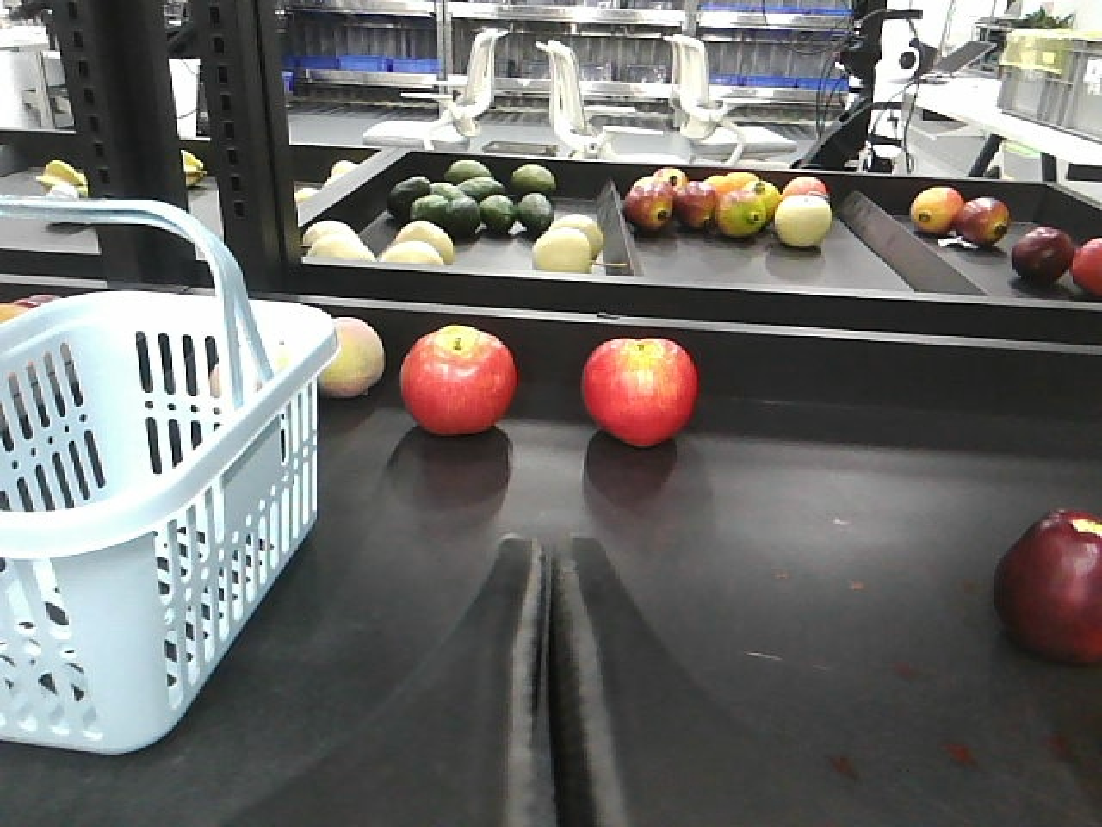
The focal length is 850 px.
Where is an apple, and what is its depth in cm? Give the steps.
Location: (457, 379)
Endpoints: (400, 379), (517, 379)
Apparent span = 517 - 400 = 117 px
Actual span ≈ 9.8 cm
Depth = focal length · actual span / apparent span = 850 · 9.8 / 117 = 71.2 cm
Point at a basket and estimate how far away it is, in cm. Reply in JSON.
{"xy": [159, 455], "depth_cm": 63.8}
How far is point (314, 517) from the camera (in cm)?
59.0
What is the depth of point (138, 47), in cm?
81.6
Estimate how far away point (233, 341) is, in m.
0.421
